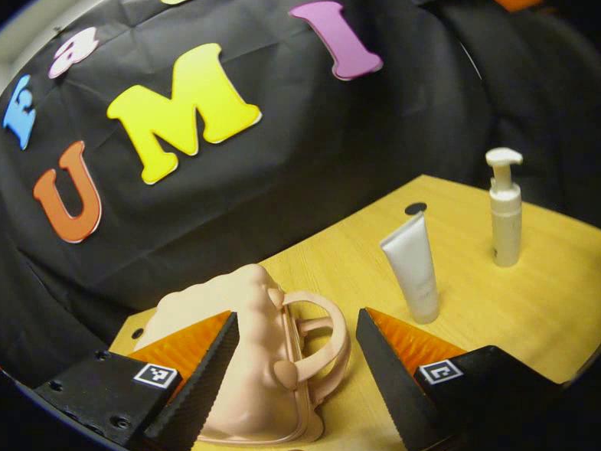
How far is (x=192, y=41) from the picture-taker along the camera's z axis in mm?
378

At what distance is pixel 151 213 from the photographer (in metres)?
0.525

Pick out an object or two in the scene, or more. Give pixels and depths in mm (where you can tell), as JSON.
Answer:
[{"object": "small closed peach suitcase", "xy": [259, 384], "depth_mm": 141}, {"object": "white pump bottle", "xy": [504, 212], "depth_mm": 185}, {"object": "white tube", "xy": [413, 269], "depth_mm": 192}, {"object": "wooden table", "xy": [547, 315]}]

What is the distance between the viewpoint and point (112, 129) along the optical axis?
435 millimetres

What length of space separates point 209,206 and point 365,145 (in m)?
0.406

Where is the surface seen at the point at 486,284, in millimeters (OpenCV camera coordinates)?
(237, 90, 236)

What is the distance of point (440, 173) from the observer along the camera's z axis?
22.95 inches

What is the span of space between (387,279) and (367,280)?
0.031 m

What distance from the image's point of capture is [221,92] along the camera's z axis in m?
0.440

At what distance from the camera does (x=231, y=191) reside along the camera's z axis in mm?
531

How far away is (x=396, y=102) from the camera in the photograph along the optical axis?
0.496 metres

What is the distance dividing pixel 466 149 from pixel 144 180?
870 mm

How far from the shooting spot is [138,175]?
488mm

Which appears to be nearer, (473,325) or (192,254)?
(473,325)

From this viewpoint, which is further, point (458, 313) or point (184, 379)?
point (458, 313)

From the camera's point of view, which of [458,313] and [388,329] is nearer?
[388,329]

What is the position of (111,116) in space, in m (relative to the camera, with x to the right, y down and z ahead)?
(-0.484, -0.306, 0.414)

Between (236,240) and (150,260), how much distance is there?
10.33 inches
